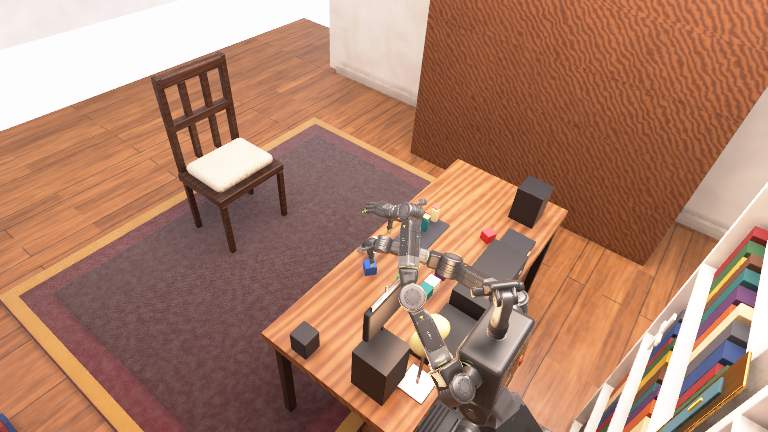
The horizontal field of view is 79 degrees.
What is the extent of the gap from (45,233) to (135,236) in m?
0.643

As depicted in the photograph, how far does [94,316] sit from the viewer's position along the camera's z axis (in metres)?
2.881

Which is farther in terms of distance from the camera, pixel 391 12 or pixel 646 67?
pixel 391 12

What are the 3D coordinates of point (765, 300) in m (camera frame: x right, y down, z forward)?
(0.805, 0.178, 0.987)

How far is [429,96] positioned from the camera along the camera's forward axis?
3910mm

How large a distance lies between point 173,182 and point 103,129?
1111 millimetres

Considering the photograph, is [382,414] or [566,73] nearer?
[382,414]

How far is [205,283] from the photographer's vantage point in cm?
311.7

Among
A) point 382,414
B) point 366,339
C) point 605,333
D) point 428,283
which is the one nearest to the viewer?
point 366,339

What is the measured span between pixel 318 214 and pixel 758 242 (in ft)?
9.121

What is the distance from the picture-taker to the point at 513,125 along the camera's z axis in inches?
140.60

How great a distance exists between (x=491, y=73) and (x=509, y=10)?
0.459m

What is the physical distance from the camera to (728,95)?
2.636 m

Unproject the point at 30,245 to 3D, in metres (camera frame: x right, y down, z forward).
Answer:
(-2.483, 0.207, 3.287)

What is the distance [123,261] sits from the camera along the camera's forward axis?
320.4 centimetres

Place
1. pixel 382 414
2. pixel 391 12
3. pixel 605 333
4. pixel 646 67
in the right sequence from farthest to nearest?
1. pixel 391 12
2. pixel 605 333
3. pixel 646 67
4. pixel 382 414

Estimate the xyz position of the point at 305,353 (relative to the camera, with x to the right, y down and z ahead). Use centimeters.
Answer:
(-32.2, 56.5, 192.1)

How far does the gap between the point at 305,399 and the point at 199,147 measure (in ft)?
5.920

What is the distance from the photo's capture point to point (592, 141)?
3.259 m

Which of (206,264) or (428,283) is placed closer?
(428,283)

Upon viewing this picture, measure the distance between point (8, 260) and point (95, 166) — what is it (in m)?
1.060

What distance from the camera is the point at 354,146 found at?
4.378 metres

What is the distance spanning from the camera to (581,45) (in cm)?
297.1
